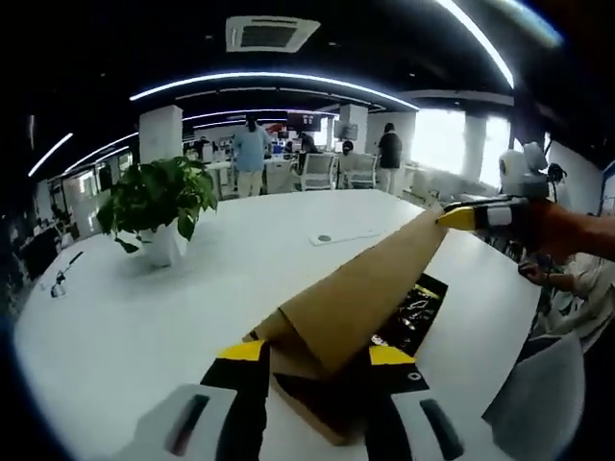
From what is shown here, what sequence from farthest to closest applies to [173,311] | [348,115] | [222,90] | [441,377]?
[348,115] > [222,90] > [173,311] > [441,377]

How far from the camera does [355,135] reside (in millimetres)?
3268

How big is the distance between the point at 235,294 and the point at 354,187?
10.153ft

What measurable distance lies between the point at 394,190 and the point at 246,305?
369.0 centimetres

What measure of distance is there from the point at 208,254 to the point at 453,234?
903mm

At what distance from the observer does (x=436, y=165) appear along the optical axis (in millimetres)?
3713

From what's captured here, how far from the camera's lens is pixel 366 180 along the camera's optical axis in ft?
10.235

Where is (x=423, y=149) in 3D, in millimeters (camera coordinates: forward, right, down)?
(3912, 2548, -2411)

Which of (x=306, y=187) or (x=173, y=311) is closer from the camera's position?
(x=173, y=311)

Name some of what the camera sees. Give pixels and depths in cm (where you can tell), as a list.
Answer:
- box (327,413)
- table (145,317)
- plant (159,206): 34.7 cm

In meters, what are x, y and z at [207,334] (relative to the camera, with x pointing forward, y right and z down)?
(0.295, -0.192, 0.148)

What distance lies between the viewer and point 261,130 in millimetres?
2248

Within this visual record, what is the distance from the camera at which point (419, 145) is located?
13.014ft

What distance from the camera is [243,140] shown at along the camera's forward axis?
2.216 meters

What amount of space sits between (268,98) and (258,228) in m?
5.592

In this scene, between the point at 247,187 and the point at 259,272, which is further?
the point at 247,187

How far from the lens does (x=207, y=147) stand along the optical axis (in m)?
4.044

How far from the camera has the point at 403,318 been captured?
0.262 metres
